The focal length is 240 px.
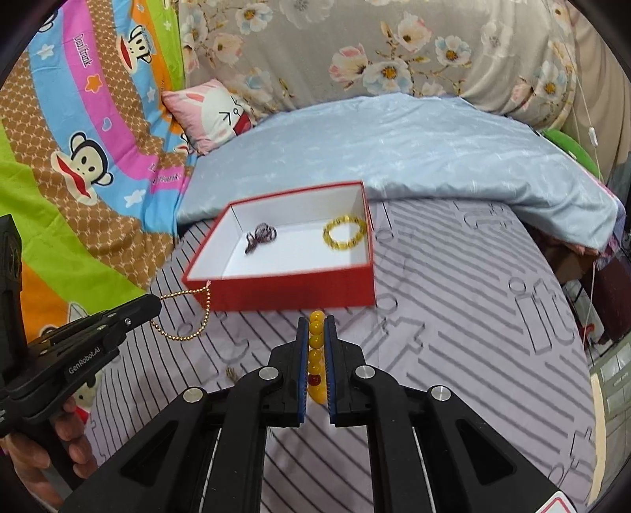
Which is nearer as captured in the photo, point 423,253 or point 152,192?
point 423,253

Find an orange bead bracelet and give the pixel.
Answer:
[315,357]

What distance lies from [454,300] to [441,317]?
0.029m

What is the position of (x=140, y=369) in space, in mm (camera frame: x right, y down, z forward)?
(-248, 146, 255)

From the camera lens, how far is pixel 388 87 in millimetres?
846

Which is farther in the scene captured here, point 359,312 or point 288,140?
point 288,140

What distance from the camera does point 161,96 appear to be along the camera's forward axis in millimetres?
641

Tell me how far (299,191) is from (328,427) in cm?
32.2

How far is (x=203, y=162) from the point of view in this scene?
74.1 centimetres

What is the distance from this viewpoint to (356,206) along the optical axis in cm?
37.6

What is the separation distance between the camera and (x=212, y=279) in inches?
10.07

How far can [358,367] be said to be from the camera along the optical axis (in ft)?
0.239

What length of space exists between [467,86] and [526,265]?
100.8 centimetres

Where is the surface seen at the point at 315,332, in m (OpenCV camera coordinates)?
(-0.001, 0.033, 0.119)

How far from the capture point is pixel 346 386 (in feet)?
0.225

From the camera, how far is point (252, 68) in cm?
81.3

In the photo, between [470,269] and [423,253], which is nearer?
[470,269]

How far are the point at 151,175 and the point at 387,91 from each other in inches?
39.49
